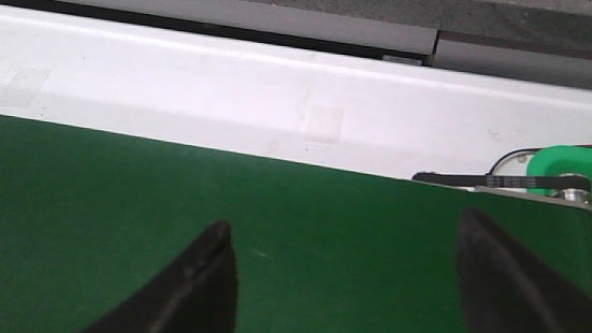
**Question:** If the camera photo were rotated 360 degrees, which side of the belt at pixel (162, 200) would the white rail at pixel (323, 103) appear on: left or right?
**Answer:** right

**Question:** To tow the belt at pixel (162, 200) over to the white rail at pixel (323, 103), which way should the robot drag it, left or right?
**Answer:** right

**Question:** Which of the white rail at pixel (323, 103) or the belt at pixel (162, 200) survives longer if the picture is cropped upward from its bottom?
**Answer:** the white rail

